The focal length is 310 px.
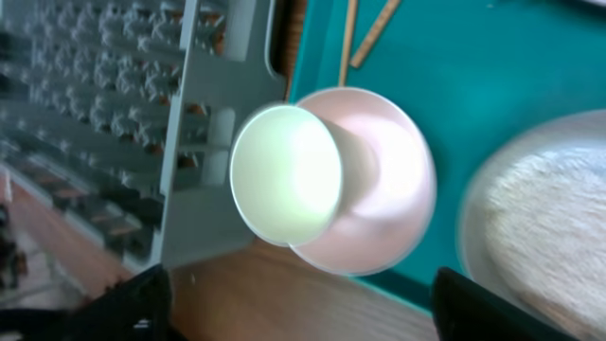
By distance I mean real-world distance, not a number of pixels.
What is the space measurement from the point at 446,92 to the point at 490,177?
6.7 cm

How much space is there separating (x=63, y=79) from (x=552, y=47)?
1.746ft

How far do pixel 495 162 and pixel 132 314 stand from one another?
0.17 metres

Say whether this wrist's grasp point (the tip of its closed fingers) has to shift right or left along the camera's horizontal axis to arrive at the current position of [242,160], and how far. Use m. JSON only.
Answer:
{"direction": "left", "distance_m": 0.034}

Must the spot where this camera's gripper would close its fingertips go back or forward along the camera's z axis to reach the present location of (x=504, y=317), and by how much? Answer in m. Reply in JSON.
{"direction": "back", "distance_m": 0.032}

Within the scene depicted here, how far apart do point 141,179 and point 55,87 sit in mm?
298

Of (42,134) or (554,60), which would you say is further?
(42,134)

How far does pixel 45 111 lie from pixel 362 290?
0.51 meters

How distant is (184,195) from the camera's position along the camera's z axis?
0.21 m

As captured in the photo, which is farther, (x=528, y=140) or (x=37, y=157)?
(x=37, y=157)

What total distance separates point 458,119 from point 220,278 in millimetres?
273

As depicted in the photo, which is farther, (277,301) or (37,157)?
(37,157)

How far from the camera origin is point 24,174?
0.34m

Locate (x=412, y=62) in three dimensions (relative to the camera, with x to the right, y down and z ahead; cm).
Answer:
(7.9, -7.5, 21.5)

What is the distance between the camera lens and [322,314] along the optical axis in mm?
266

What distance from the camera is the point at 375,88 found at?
0.754 feet

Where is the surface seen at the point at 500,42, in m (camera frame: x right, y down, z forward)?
(0.124, -0.079, 0.189)

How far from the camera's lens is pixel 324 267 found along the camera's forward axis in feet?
0.66

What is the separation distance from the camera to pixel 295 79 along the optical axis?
0.822 feet

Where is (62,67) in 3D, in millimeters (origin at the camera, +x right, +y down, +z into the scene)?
(-326, -139, 417)

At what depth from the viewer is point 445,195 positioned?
8.25 inches

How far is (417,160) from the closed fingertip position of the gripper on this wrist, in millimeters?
111

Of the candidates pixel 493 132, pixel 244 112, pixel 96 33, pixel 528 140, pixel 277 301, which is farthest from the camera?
pixel 96 33

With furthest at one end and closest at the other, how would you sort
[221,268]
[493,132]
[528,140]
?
[221,268] > [493,132] > [528,140]

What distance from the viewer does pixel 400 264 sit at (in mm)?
227

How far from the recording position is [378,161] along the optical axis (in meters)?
0.20

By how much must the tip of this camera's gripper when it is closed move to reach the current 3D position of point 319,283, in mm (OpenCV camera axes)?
(17, 64, 171)
